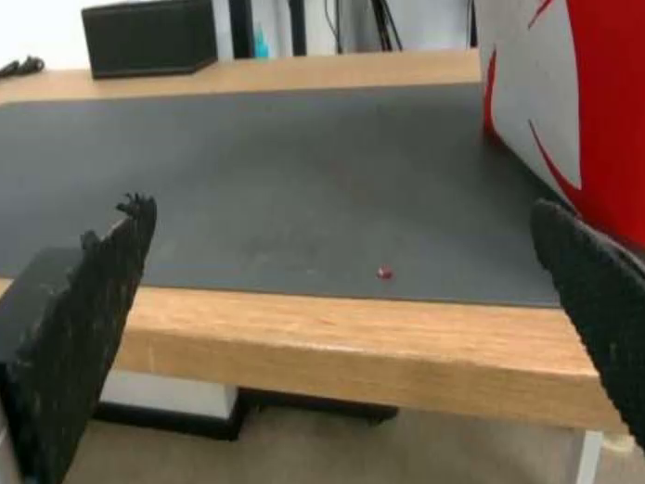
[request] Camera distance of the spot at (549,350)? Measure in inches.
[reply] 8.9 in
[request] What's the z-distance of the spot at (412,479) from the camera? Measure in inches.
[reply] 43.3 in
[request] Checking: how far is the spot at (133,418) from my camera right now? Measure in inches.
[reply] 49.6 in
[request] Please tell me the depth of the spot at (54,60) as seen from the camera. Measure in inches.
[reply] 37.4 in
